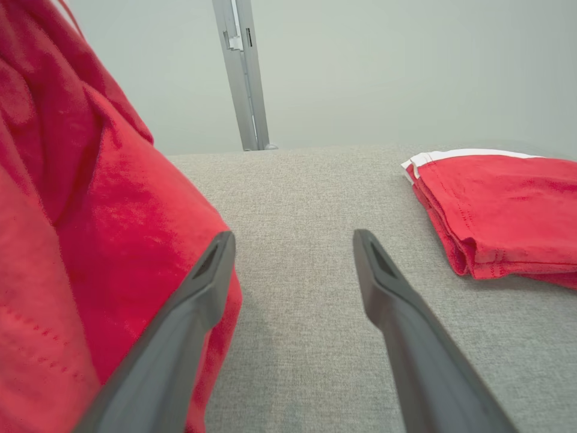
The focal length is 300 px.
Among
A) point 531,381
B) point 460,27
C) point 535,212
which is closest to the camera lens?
point 531,381

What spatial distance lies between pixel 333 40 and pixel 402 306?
0.612 meters

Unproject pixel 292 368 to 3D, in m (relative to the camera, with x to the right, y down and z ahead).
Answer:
(0.002, 0.091, 0.177)

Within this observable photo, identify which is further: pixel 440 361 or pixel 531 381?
pixel 531 381

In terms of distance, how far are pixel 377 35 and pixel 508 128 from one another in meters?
0.348

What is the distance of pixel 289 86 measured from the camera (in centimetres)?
63.3

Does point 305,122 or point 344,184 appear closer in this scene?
point 344,184

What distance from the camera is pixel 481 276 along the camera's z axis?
0.202m

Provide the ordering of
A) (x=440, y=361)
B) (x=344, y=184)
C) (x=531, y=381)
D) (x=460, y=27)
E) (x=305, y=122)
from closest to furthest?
(x=440, y=361)
(x=531, y=381)
(x=344, y=184)
(x=460, y=27)
(x=305, y=122)

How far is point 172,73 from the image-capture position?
0.632 m

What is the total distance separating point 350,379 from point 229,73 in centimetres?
62.4

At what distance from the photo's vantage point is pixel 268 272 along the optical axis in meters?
0.233

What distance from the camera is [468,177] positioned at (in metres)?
0.259

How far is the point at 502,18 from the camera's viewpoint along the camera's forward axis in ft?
1.695

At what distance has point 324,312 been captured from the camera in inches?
8.05

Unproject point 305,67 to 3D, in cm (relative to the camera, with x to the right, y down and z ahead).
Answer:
(3.5, -30.5, 60.3)

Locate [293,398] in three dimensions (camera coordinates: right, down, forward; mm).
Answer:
(2, 102, 166)

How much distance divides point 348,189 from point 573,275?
0.621ft

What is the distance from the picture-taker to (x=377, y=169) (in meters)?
0.347

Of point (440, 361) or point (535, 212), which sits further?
point (535, 212)

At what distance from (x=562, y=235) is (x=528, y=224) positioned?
0.068 feet

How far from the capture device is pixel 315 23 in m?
0.553

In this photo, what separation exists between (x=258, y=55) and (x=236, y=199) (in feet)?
1.376
